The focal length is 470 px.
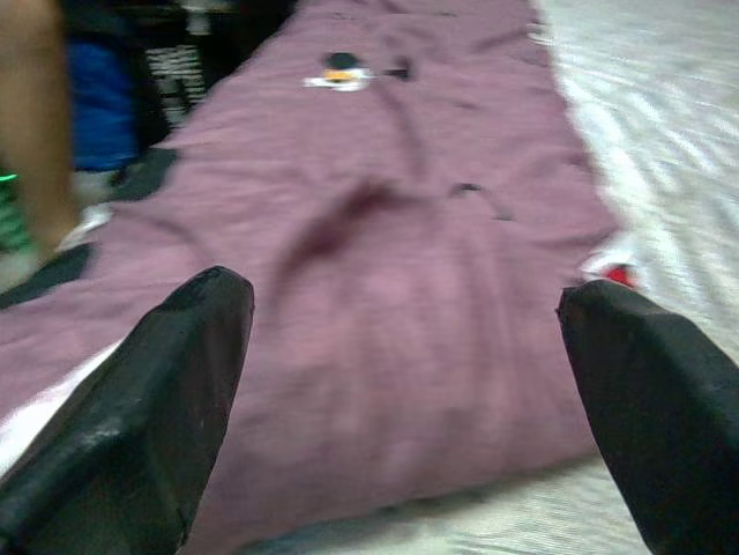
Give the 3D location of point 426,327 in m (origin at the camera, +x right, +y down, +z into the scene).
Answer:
(0.022, 0.021, 0.182)

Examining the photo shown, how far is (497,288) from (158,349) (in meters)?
0.17

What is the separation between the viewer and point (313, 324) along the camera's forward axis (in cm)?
16.4

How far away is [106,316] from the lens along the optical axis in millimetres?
224

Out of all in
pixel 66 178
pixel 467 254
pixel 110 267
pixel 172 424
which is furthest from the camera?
pixel 66 178

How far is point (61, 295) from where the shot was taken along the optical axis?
24.7cm

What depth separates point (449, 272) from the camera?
20.2cm

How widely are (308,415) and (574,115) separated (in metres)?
0.51

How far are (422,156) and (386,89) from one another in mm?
172

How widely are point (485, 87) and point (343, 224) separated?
365mm

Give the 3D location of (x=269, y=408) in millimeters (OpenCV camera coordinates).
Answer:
(-31, 42, 146)

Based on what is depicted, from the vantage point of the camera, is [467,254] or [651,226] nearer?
[467,254]

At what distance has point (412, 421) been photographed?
16.7cm

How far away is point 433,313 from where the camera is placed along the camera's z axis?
187 mm

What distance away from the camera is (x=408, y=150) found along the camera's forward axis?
0.40 meters

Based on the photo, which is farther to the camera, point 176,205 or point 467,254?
point 176,205

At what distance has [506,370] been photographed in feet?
0.62

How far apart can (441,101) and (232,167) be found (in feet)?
0.79

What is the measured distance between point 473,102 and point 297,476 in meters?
0.43

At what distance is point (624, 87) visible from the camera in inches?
23.69

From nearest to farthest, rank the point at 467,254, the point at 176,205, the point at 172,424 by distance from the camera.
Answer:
the point at 172,424, the point at 467,254, the point at 176,205

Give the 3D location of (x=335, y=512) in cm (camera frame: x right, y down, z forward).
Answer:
(-1.2, 8.4, 16.3)

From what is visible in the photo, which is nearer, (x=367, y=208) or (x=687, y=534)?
(x=687, y=534)
